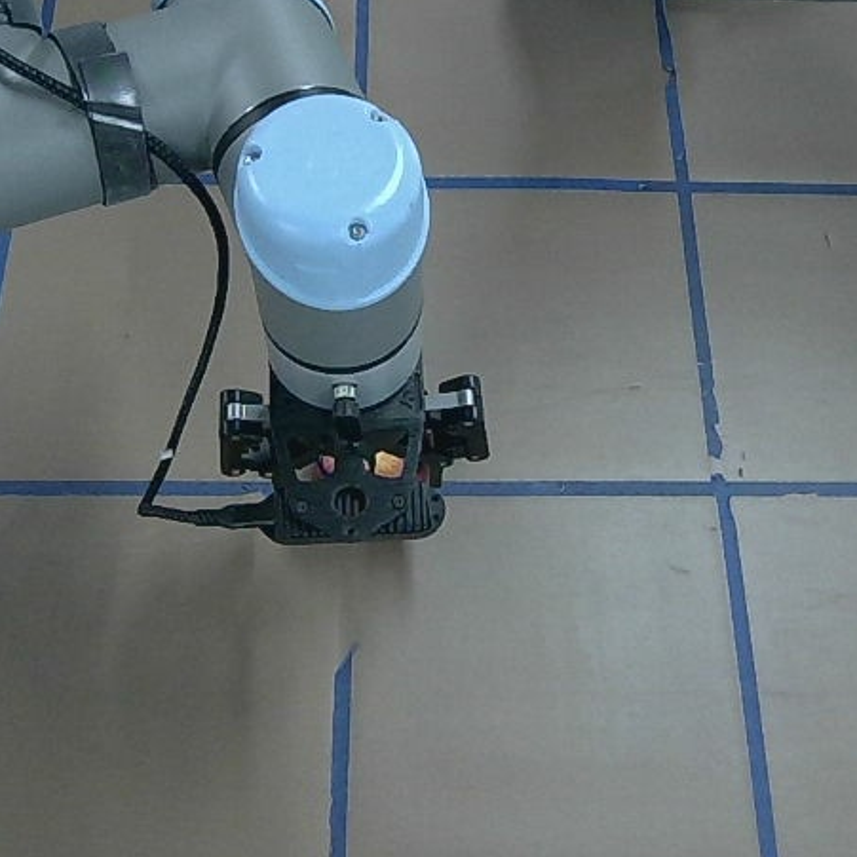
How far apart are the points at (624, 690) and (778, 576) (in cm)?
12.5
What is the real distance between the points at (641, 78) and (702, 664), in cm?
45.4
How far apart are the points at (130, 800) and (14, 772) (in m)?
0.070
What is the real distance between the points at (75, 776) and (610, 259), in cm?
48.4
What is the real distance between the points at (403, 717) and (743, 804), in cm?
20.4
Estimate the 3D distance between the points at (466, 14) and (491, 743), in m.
0.560
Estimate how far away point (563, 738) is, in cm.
78.0
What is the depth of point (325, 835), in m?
0.748
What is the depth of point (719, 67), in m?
1.040
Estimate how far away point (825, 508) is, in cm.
86.2
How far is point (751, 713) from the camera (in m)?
0.795
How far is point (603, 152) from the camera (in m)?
0.992
